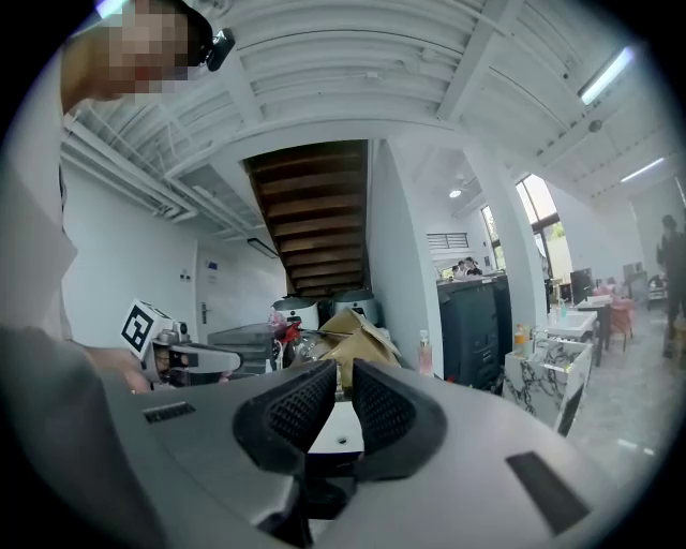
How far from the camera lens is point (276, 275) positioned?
146.66 inches

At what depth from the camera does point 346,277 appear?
2830mm

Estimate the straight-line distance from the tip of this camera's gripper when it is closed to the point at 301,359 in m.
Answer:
1.030

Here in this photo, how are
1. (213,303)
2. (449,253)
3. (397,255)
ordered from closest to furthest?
1. (397,255)
2. (213,303)
3. (449,253)

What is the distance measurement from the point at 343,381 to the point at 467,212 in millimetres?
4207

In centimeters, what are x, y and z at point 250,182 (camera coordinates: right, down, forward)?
(-103.6, -104.9, 147.1)

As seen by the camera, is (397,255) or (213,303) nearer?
(397,255)

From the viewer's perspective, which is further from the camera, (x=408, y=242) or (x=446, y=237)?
(x=446, y=237)

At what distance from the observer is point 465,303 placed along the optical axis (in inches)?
41.13

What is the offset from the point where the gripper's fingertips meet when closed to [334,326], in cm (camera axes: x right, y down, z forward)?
(-7.2, 32.8, 114.2)

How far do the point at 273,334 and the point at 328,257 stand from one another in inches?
66.35

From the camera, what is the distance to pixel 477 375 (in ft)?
3.081

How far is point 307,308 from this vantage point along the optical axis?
171.8 cm

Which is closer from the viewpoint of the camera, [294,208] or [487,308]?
[487,308]

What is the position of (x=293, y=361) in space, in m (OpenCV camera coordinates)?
(-0.339, 0.548, 0.965)

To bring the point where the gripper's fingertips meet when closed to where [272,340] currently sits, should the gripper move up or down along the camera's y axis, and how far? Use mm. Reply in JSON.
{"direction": "down", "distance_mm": 320}

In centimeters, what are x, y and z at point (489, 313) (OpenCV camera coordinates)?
(119.7, 29.2, 106.0)

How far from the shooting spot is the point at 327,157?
1415 millimetres

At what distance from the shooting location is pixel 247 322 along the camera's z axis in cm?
292.0

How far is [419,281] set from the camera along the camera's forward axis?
1.077 metres

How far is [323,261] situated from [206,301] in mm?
1990

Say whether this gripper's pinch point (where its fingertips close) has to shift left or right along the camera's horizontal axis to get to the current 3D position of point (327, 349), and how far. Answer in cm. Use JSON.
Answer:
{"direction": "left", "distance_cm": 11.4}

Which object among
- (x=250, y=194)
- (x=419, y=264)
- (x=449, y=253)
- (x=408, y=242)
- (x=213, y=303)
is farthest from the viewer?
(x=449, y=253)

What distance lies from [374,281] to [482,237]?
10.005 ft

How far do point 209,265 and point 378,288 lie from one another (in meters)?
2.805

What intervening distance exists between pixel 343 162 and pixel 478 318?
6.403 ft

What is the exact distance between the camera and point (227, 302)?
101.35 inches
